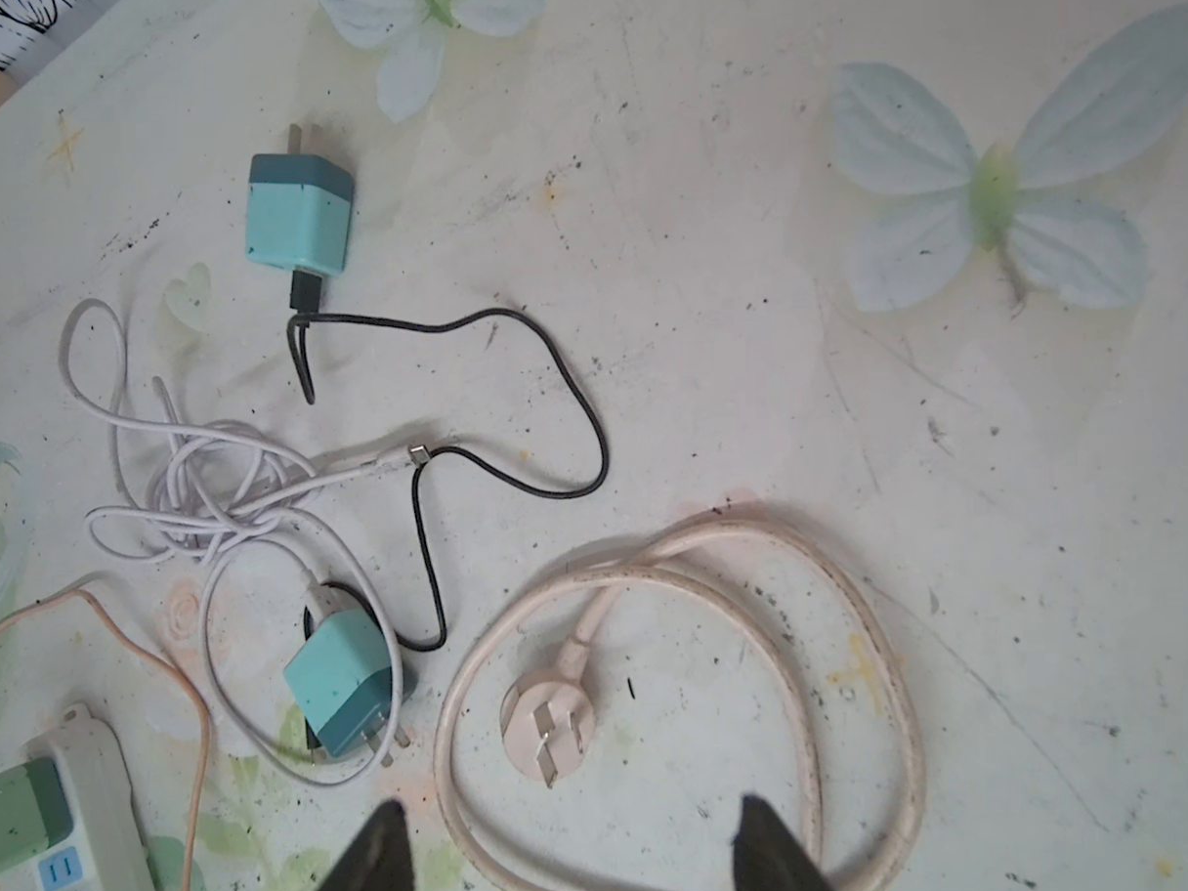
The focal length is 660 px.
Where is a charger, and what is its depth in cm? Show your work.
Pixel: (299, 209)
Endpoints: (246, 213), (350, 223)
Size in the image = sqrt((350 - 246)**2 + (223 - 213)**2) = 104 px
Physical size ~ 4.6 cm
Distance from the camera = focal length * physical size / size in the image = 660 * 4.6 / 104 = 29.2 cm
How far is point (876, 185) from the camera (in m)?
0.23
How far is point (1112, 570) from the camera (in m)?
0.20
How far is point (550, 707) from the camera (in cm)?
24.9
